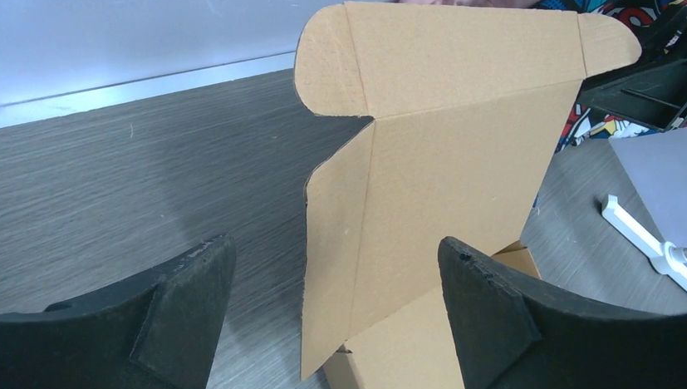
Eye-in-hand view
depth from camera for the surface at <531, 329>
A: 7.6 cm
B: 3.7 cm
A
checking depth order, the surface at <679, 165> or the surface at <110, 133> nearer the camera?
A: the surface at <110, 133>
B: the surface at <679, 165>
A
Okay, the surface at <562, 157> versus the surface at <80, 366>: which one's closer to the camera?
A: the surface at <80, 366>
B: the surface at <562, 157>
A
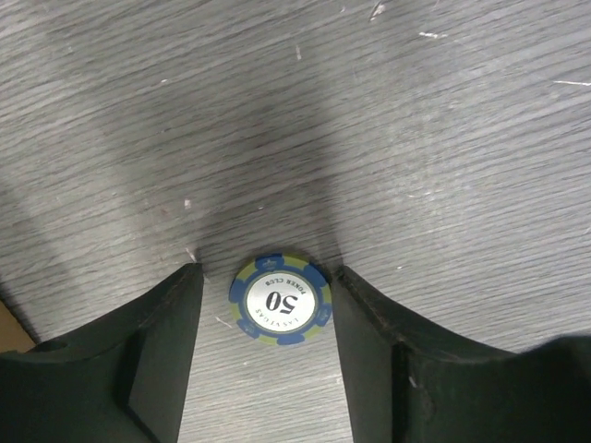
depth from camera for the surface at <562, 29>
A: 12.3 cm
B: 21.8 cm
A
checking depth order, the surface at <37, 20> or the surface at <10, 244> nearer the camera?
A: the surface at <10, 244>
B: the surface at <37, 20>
B
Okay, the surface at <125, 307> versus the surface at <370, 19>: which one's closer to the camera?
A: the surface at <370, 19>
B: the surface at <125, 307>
B
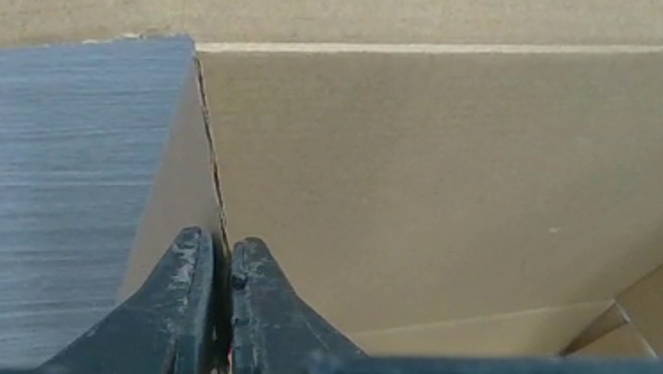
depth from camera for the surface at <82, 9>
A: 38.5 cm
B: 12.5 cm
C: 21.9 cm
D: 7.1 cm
B
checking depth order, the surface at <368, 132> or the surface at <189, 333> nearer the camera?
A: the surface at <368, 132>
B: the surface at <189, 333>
B
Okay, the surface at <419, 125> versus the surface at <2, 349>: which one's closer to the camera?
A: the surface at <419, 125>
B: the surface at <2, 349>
A
